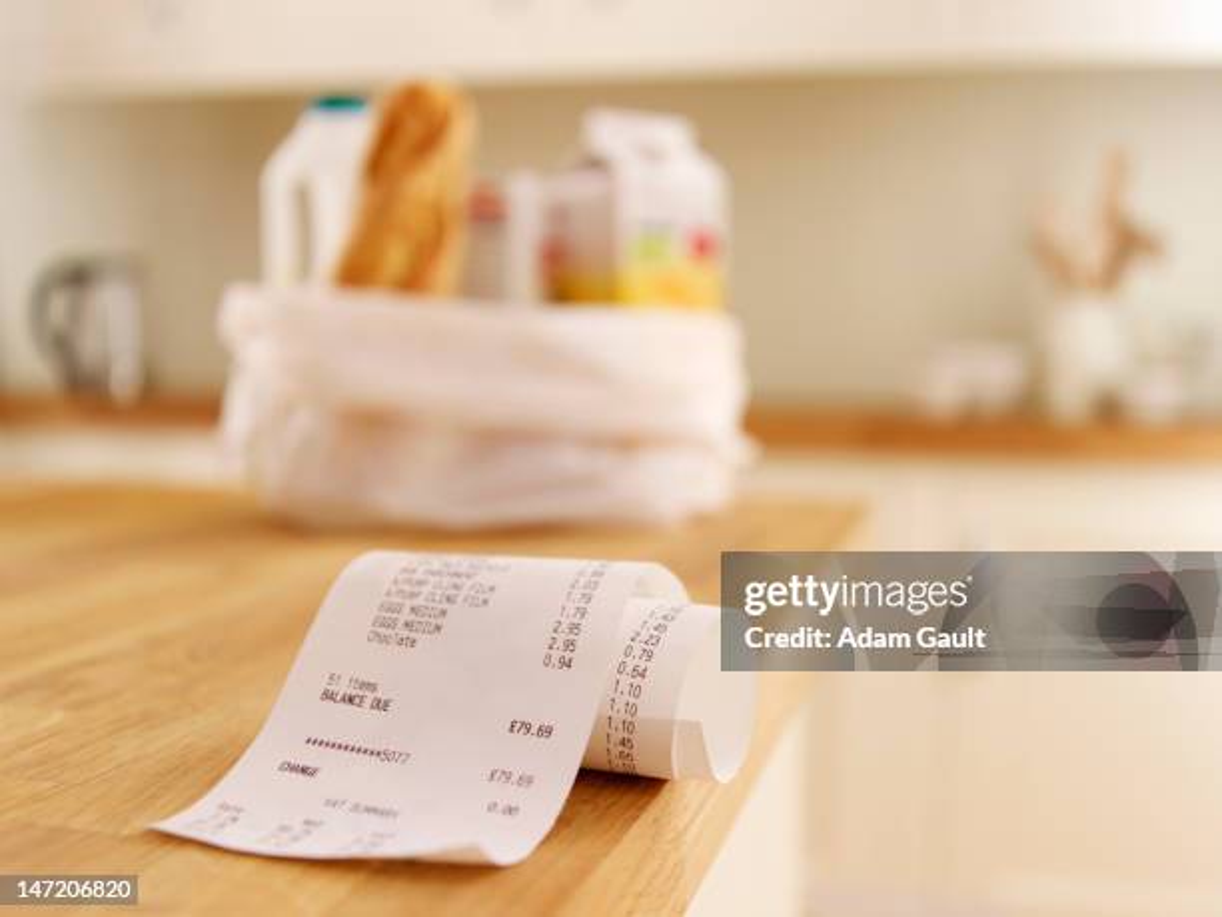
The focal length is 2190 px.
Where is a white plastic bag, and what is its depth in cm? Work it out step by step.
Pixel: (478, 410)
Endpoints: (226, 394), (737, 422)
Size in the image = sqrt((737 - 226)^2 + (422 - 394)^2) = 512 px
Actual size: about 33.9 cm
Depth = focal length * actual size / size in the image = 2190 * 33.9 / 512 = 145.0 cm
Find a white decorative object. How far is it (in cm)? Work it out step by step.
Pixel: (1091, 302)
Endpoints: (1075, 422), (1113, 154)
Size in the image = sqrt((1113 - 1075)^2 + (422 - 154)^2) = 271 px
Actual size: about 28.6 cm
Depth = focal length * actual size / size in the image = 2190 * 28.6 / 271 = 231.1 cm
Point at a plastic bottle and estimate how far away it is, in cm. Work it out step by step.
Pixel: (312, 190)
Endpoints: (284, 284), (342, 96)
Size in the image = sqrt((342 - 284)^2 + (284 - 96)^2) = 197 px
Actual size: about 13.5 cm
Depth = focal length * actual size / size in the image = 2190 * 13.5 / 197 = 150.1 cm
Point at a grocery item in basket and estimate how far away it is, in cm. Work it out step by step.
Pixel: (414, 194)
Endpoints: (394, 288), (436, 84)
Size in the image = sqrt((436 - 394)^2 + (288 - 84)^2) = 208 px
Actual size: about 13.7 cm
Depth = focal length * actual size / size in the image = 2190 * 13.7 / 208 = 144.2 cm
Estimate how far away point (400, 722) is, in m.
0.925
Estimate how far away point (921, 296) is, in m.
2.501
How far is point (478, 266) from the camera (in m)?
1.519
